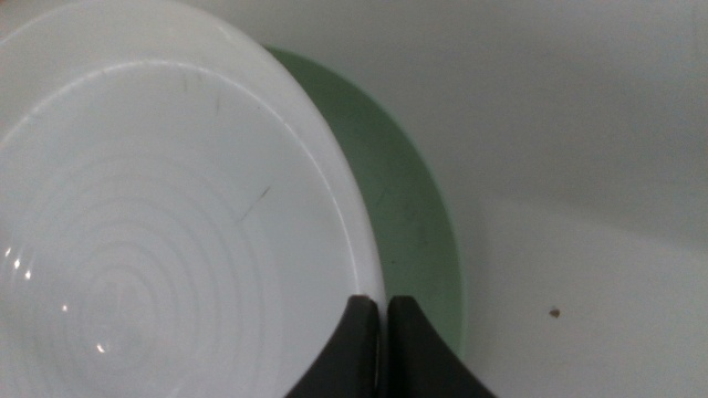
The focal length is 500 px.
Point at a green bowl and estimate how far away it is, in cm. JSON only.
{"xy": [409, 221], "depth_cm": 17.4}
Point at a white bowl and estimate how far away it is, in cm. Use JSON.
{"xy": [166, 221], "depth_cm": 15.4}
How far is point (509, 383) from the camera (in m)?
0.16
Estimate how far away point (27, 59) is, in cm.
16.7
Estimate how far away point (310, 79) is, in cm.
18.9
